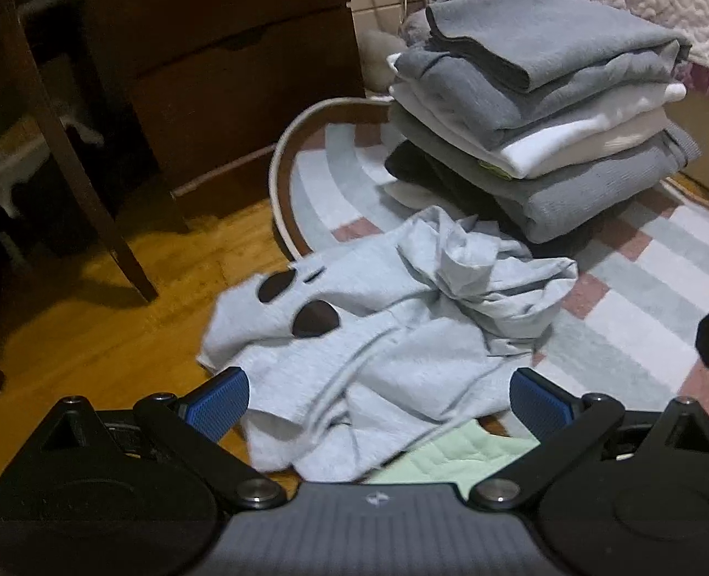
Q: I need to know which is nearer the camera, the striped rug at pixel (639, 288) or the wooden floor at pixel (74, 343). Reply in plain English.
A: Comparing how far the striped rug at pixel (639, 288) and the wooden floor at pixel (74, 343) are from the camera, the nearer is the striped rug.
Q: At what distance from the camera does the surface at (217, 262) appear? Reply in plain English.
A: Relative to the camera, the surface at (217, 262) sits at a depth of 56.8 cm.
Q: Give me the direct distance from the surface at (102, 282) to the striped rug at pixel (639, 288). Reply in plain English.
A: Going straight from the surface at (102, 282) to the striped rug at pixel (639, 288) covers 78.2 cm.
